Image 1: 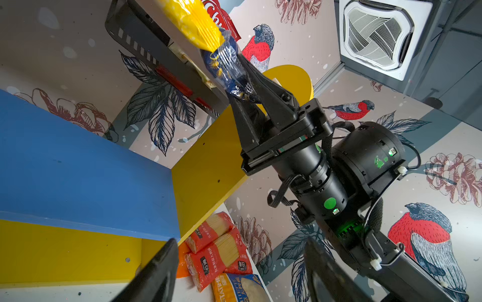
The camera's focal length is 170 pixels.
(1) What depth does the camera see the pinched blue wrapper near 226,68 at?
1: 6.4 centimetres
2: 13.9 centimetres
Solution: 2
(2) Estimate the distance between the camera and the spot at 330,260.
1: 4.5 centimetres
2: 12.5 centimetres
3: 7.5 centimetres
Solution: 3
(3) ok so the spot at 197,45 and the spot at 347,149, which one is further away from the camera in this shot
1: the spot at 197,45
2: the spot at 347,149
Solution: 2
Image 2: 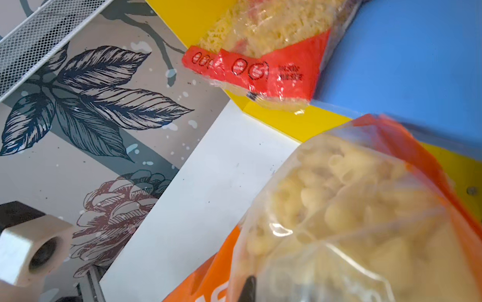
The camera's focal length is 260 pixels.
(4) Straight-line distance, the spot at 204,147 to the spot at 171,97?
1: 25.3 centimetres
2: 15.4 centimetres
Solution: 2
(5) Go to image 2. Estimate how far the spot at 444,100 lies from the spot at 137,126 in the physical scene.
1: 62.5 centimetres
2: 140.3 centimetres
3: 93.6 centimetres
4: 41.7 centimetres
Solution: 1
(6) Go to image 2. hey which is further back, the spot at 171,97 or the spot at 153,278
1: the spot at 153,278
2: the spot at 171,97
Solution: 2
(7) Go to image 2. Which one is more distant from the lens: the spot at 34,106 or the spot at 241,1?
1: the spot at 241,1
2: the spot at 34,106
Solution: 2
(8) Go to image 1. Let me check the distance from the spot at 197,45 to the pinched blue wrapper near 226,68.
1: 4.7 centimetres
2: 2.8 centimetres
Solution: 2
